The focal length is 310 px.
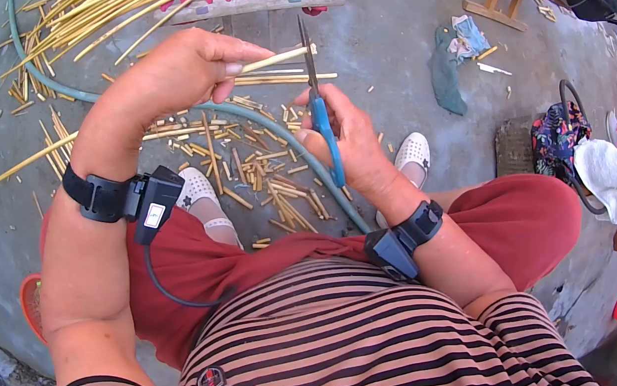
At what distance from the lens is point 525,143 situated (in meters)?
0.636

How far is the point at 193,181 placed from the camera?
0.636m

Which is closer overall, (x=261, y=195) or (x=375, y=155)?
(x=375, y=155)

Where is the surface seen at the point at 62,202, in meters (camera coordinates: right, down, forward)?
(-0.194, 0.012, 0.185)

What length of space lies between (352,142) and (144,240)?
0.219 metres

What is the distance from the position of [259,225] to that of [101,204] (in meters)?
0.511

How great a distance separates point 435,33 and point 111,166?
837mm

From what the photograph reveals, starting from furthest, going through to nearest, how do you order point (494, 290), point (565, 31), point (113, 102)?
point (565, 31)
point (494, 290)
point (113, 102)

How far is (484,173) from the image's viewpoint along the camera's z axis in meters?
0.805

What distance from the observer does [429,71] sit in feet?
2.379

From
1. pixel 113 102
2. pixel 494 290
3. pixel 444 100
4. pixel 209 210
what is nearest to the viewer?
pixel 113 102

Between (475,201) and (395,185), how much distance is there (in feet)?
0.641

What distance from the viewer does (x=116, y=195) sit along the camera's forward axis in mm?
205

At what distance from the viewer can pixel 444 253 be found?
31.3 centimetres

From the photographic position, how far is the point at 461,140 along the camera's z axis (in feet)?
2.551

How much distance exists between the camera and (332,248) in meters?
0.376

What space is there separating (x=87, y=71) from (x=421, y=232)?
82.7 cm

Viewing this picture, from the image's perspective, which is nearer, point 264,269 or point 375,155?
point 375,155

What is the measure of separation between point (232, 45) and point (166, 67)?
6.3 cm

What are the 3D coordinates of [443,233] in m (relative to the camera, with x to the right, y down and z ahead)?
(0.151, 0.048, 0.318)

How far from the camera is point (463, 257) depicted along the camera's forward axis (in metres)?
0.310

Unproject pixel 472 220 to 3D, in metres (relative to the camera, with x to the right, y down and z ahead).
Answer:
(0.237, 0.043, 0.396)
